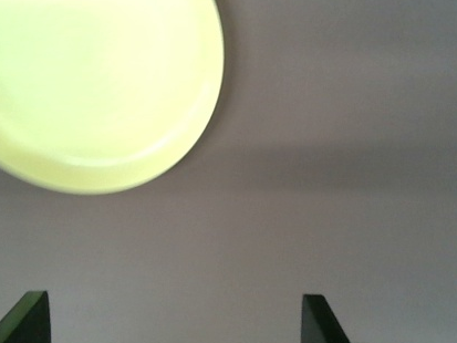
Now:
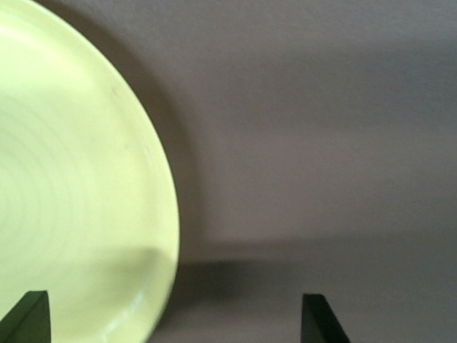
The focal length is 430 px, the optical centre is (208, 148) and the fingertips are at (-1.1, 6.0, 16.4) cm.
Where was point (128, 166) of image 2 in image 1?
[193, 41]
